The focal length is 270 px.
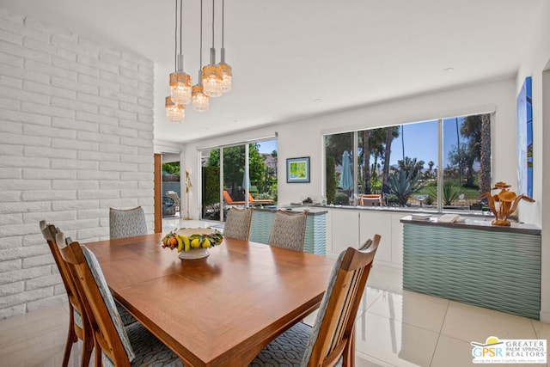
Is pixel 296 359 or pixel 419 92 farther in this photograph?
pixel 419 92

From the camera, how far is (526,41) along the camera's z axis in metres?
2.65

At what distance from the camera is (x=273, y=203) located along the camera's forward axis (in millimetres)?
6688

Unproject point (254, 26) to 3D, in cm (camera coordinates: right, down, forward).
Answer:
(-18, -143, 245)

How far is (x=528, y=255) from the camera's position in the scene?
2469 mm

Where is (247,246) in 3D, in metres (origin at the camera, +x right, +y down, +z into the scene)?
(-0.23, 0.52, 2.22)

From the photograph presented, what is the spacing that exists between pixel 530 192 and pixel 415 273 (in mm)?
1386

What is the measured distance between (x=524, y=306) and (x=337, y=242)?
2519mm

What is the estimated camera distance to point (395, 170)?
4668 mm

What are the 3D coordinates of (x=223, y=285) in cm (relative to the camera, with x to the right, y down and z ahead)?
(-26, 51, 135)

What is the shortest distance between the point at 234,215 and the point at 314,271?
137 centimetres

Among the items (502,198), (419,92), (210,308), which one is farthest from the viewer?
(419,92)

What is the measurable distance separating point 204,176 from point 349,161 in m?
5.17

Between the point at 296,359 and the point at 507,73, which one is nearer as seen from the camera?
the point at 296,359

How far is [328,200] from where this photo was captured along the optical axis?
17.8 ft

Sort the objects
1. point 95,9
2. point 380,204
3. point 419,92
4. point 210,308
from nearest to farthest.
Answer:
point 210,308 → point 95,9 → point 419,92 → point 380,204

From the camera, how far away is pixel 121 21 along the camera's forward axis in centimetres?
240

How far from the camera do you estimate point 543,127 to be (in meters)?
2.26

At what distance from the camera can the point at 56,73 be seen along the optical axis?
8.51 ft

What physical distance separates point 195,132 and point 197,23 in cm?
513

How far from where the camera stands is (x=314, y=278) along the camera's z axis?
1.45 m

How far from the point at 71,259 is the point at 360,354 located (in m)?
1.94

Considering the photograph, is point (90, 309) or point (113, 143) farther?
point (113, 143)
